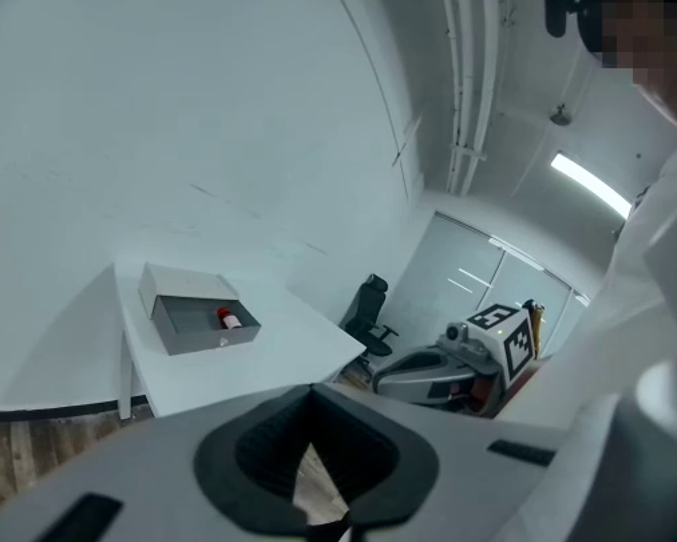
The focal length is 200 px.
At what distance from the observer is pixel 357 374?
228.1 centimetres

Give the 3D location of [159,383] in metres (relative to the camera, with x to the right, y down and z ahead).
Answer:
(-0.257, 0.163, 0.199)

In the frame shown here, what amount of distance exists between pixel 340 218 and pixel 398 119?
35.72 inches

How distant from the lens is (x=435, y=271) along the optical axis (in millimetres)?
2693

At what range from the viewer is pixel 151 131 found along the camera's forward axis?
1.046 feet

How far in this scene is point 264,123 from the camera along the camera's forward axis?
57.7 centimetres

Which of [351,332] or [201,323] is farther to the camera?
[351,332]

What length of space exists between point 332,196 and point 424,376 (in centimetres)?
107.1

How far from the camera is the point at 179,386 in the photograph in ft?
0.724

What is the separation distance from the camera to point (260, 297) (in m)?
0.764

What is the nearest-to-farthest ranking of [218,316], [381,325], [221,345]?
[221,345] < [218,316] < [381,325]

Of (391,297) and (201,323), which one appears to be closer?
(201,323)

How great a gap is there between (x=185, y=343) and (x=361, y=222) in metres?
1.470

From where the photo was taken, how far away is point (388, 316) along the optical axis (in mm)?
2846

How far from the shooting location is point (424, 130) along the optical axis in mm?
1883

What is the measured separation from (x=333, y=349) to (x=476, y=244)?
268.9 centimetres

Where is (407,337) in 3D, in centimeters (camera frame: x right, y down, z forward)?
(97.8, 91.7, 270.2)

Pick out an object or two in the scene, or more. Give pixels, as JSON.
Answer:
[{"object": "box", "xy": [194, 329]}]
